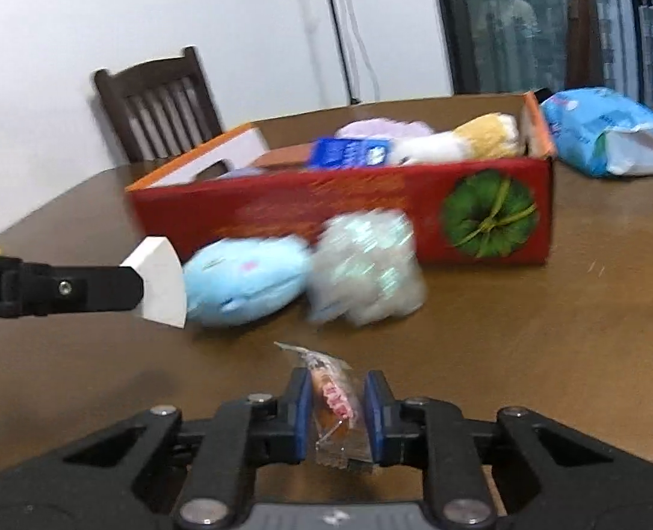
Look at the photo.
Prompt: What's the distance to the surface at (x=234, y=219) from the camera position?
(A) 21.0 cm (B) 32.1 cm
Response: B

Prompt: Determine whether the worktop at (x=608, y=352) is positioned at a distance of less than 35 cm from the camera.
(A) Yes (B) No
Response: A

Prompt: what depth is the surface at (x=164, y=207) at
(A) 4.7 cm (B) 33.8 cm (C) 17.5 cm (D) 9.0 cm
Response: B

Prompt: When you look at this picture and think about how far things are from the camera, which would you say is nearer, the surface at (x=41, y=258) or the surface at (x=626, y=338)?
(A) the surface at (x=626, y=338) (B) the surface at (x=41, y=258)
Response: A

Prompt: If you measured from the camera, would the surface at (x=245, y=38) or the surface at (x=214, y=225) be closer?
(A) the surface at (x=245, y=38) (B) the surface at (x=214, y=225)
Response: B

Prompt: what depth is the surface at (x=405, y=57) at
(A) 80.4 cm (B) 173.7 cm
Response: B

